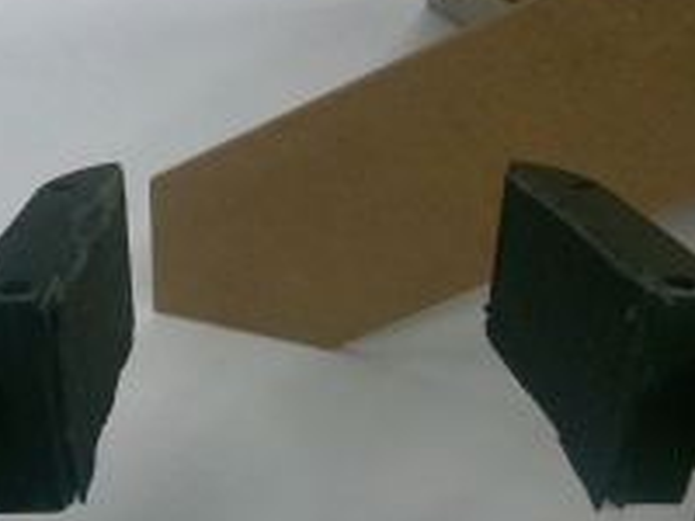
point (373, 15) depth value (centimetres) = 28.6
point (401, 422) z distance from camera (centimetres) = 18.1
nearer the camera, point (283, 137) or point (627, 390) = point (627, 390)
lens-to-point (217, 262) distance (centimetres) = 18.4
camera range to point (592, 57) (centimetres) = 16.4
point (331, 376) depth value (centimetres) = 18.6
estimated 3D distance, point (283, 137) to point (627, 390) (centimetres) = 10.7
